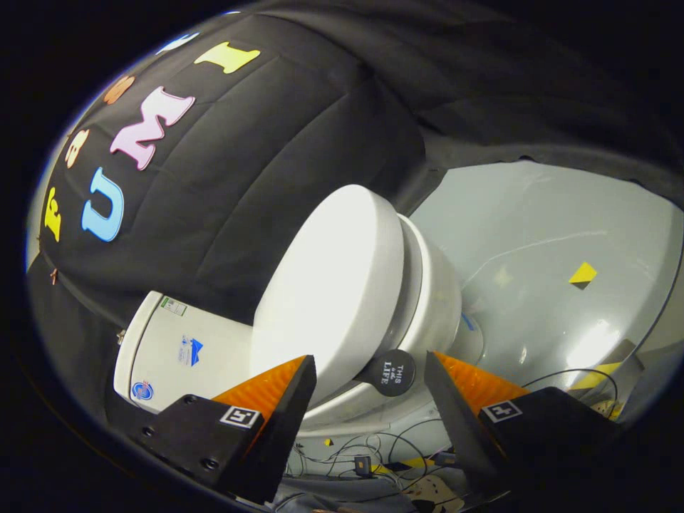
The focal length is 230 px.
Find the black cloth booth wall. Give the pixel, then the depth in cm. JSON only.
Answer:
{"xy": [249, 156], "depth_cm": 62.2}

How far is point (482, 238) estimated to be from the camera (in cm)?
43.9

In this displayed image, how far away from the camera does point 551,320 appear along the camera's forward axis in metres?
0.23

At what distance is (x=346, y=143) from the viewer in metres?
0.68

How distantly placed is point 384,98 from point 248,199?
0.60 meters

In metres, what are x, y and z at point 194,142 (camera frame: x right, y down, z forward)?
(-0.482, -0.415, 0.548)

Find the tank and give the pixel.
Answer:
[171, 349]

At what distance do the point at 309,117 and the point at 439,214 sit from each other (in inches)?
20.73

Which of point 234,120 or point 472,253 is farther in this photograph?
point 234,120

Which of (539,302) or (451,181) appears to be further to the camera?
(451,181)

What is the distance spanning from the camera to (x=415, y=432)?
0.26 meters

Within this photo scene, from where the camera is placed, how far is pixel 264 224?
732mm

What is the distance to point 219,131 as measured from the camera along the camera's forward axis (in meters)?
0.56

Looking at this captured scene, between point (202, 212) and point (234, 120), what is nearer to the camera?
point (234, 120)

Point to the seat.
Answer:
(422, 286)

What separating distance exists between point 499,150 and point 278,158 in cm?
68.9

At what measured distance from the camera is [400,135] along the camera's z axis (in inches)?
27.97

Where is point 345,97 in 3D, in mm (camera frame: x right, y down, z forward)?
(-9, -601, 598)

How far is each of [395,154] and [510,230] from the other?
0.52m

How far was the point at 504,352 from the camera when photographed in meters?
0.26
